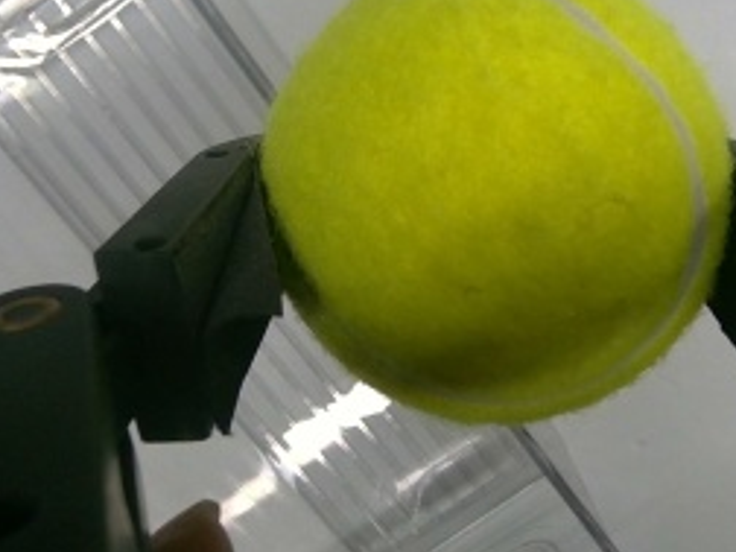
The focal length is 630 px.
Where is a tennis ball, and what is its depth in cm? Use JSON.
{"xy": [495, 153], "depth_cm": 7.8}
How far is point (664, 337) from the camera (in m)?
0.09
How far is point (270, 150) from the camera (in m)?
0.10
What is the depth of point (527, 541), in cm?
25.2
